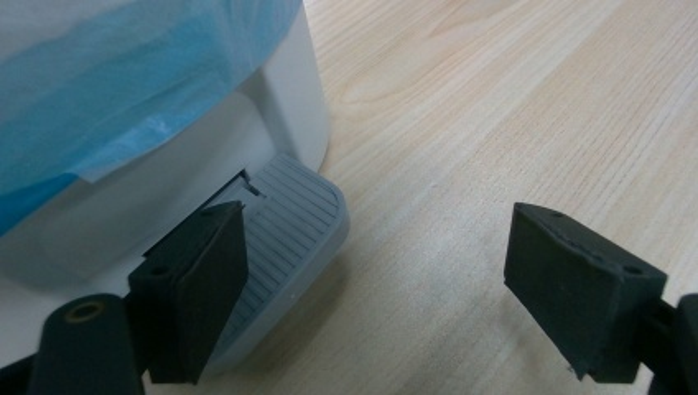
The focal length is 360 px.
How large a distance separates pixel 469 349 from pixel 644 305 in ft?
0.190

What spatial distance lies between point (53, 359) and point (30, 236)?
41 millimetres

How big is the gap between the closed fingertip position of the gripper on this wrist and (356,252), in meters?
0.026

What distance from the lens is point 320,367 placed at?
0.371 ft

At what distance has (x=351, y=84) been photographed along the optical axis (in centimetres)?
19.3

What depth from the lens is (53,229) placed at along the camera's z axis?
0.080m

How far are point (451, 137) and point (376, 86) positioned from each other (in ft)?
0.175

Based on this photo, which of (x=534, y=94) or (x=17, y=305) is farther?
(x=534, y=94)

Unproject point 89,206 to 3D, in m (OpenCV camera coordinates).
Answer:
(-0.062, 0.002, 0.085)

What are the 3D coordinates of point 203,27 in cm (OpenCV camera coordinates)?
(-3.0, -3.5, 7.3)

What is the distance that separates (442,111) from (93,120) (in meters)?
0.143

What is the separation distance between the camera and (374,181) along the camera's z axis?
152 millimetres

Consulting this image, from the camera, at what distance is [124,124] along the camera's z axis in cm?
6.8

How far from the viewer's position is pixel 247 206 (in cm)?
10.4

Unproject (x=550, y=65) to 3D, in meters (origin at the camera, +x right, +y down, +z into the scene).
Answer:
(0.101, -0.067, 0.178)

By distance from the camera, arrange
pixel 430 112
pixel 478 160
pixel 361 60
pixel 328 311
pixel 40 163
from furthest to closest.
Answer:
pixel 361 60, pixel 430 112, pixel 478 160, pixel 328 311, pixel 40 163

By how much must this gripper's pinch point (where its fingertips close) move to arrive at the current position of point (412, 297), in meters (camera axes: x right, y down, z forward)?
(0.012, 0.026, 0.008)

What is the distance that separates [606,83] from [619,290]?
0.145m

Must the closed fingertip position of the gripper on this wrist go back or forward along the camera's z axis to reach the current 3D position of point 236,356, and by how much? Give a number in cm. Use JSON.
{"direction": "back", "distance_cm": 2.7}

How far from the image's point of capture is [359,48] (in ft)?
0.693

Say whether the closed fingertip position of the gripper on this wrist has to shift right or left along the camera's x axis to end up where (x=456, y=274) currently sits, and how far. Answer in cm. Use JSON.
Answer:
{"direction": "right", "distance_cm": 2.8}

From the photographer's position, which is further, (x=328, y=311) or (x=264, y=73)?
(x=328, y=311)

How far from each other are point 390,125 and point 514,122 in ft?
0.181

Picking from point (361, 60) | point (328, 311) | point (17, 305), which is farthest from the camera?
point (361, 60)

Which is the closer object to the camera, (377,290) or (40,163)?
(40,163)

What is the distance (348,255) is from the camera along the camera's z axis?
13.4 centimetres

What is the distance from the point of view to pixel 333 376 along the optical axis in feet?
0.365
